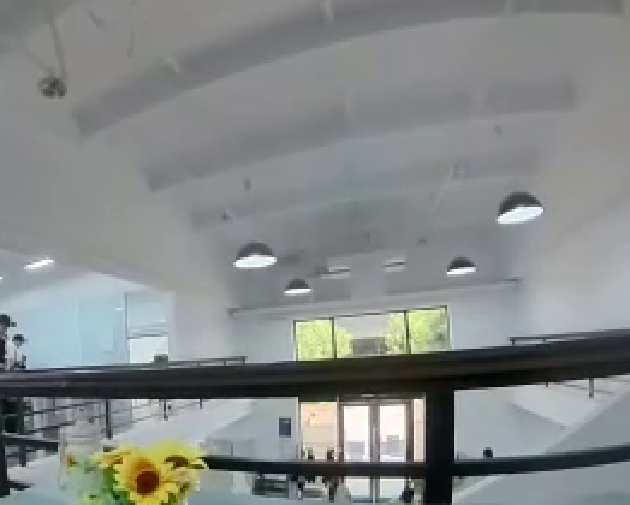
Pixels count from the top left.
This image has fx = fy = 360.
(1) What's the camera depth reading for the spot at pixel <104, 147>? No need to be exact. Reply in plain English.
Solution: The depth is 400 centimeters.
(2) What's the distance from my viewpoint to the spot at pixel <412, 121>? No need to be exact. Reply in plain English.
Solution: Looks like 473 centimeters.
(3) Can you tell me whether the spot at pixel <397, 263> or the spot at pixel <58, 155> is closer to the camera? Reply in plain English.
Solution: The spot at pixel <58, 155> is in front.
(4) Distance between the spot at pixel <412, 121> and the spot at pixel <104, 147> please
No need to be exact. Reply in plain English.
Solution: 374 centimeters or so.
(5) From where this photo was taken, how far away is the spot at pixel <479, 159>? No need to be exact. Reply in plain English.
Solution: 537 centimeters.
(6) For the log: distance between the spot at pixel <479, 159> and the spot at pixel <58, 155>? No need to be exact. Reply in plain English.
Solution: It comes to 530 centimeters.
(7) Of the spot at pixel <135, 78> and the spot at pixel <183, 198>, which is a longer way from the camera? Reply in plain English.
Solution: The spot at pixel <183, 198> sits farther back.
